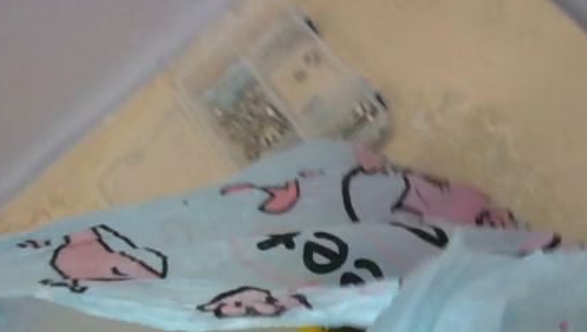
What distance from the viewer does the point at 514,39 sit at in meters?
0.51

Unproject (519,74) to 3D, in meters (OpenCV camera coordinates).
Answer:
(0.191, -0.079, 0.496)

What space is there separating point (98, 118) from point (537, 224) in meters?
0.49

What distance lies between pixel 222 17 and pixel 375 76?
20.9cm

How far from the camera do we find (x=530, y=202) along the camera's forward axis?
0.45 meters

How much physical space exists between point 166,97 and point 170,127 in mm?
38

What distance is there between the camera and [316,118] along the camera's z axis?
569mm

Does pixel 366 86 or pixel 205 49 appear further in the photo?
pixel 205 49

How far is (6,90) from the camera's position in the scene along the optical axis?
2.219ft

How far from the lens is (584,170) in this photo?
0.44 metres

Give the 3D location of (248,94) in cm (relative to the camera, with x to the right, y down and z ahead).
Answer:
(-4.0, -6.8, 61.7)

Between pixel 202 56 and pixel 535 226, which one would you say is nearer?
pixel 535 226

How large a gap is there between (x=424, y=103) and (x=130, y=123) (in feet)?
1.06

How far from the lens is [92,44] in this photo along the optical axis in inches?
26.83

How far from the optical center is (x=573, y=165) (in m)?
0.44

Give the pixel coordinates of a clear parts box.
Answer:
(285, 94)

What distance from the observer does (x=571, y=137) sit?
454mm
